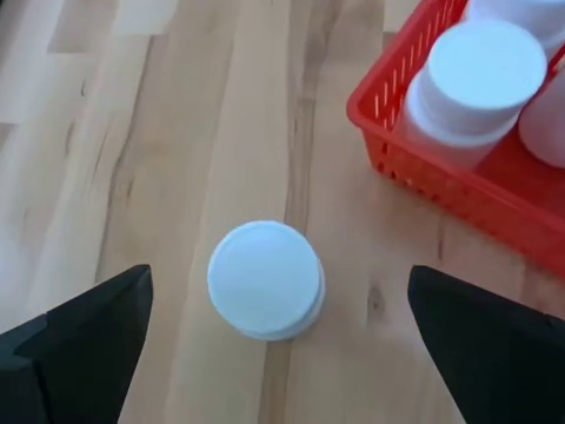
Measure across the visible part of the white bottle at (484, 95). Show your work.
Physical size ~ 3.5 cm
Endpoints: (427, 61), (517, 116)
Size in the image = sqrt((517 - 427)**2 + (116 - 61)**2) = 105 px
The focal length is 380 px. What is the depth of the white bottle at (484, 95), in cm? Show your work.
Depth = focal length * physical size / size in the image = 380 * 3.5 / 105 = 12.7 cm
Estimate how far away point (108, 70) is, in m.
0.244
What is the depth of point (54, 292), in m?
0.205
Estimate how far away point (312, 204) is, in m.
0.196
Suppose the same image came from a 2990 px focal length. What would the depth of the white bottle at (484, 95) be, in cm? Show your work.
Depth = focal length * physical size / size in the image = 2990 * 3.5 / 105 = 99.7 cm
